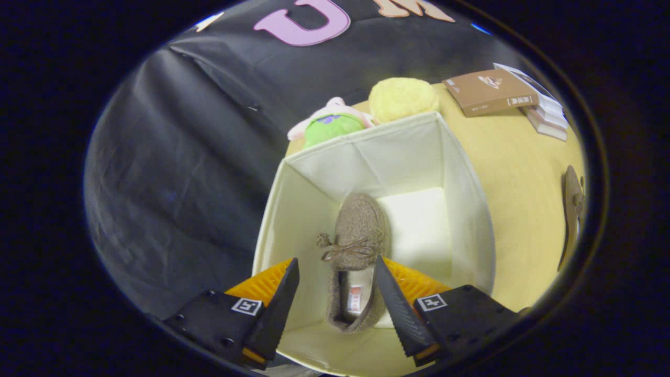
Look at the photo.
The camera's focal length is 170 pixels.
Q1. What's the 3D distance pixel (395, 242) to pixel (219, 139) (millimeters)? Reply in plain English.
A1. The vector from pixel (395, 242) to pixel (219, 139) has a length of 743 millimetres.

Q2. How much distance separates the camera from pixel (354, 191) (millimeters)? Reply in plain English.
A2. From where the picture was taken, pixel (354, 191) is about 274 millimetres away.

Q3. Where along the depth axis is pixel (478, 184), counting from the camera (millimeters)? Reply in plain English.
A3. The camera is separated from pixel (478, 184) by 90 millimetres.

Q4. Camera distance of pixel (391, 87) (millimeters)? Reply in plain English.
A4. From the viewpoint of this photo, pixel (391, 87) is 284 millimetres away.

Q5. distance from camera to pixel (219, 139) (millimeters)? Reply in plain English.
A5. The range from the camera to pixel (219, 139) is 547 millimetres.

